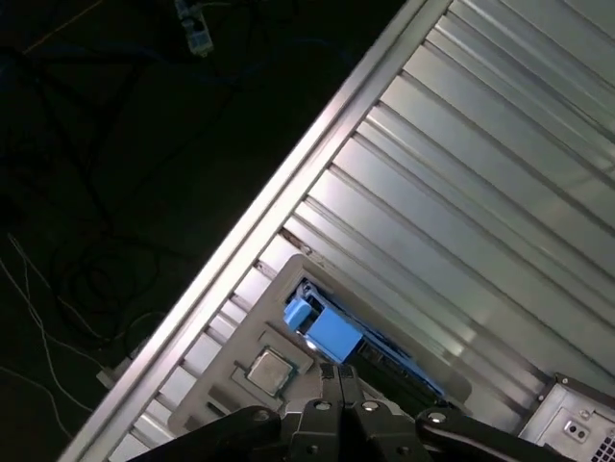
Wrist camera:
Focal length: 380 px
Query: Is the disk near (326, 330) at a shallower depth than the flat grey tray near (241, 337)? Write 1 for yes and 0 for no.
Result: 1
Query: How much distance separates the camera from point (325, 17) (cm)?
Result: 124.3
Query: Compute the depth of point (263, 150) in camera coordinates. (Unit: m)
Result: 1.218
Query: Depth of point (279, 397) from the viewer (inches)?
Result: 13.8
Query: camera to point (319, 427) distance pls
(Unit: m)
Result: 0.096
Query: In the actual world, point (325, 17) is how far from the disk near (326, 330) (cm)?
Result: 128.8
